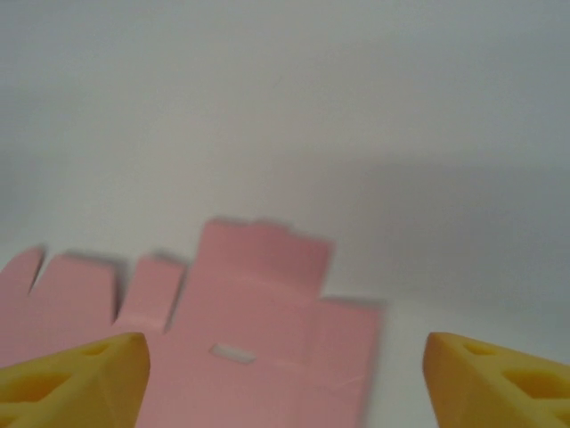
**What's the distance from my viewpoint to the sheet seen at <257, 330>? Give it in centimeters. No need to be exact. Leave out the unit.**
22

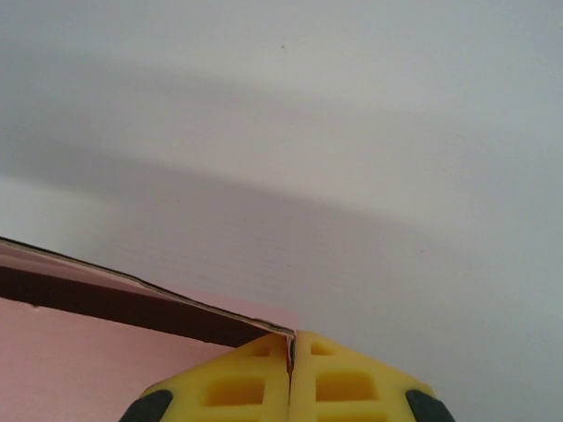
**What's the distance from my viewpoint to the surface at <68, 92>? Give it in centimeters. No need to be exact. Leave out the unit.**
28

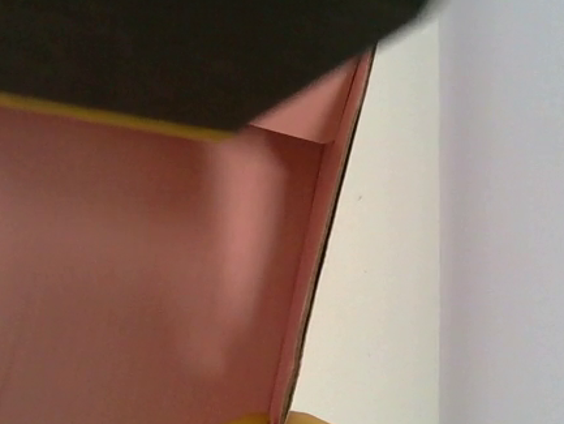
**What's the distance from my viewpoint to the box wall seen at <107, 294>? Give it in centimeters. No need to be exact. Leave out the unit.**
13

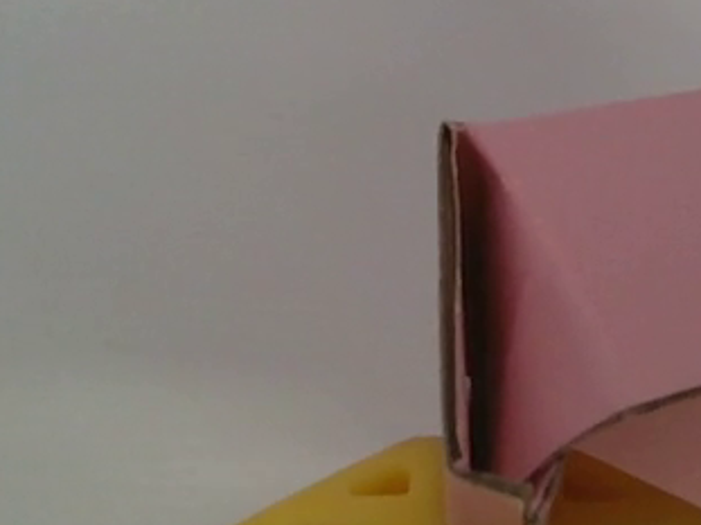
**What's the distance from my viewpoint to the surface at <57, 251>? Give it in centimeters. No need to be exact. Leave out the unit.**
23

